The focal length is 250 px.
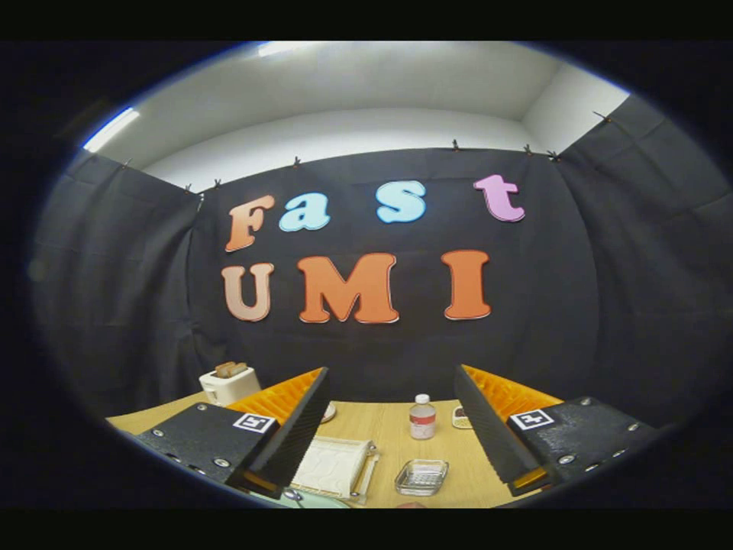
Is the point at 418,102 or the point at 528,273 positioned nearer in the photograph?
the point at 528,273

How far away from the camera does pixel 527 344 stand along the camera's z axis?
643mm

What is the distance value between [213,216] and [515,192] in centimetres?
125.1

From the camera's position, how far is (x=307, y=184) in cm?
89.3

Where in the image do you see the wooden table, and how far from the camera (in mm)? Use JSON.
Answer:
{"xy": [386, 447], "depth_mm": 511}

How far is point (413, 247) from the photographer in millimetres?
767

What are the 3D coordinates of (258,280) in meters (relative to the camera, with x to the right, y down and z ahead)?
(-0.400, 0.021, 0.865)

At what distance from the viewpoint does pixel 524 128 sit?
47.14 inches

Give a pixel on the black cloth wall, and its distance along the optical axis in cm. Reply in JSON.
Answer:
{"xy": [577, 290], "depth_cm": 62.1}

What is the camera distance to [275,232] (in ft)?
2.898

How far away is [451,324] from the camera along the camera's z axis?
2.320 feet

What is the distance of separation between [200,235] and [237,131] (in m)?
1.198

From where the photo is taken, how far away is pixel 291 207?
0.889m

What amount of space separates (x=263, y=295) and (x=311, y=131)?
123.4 cm

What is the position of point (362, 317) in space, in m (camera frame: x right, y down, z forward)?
(-0.014, 0.150, 0.764)

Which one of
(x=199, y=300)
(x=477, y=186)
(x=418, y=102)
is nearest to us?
(x=477, y=186)

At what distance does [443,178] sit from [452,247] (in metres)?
0.295

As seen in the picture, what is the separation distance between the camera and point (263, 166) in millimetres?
1324
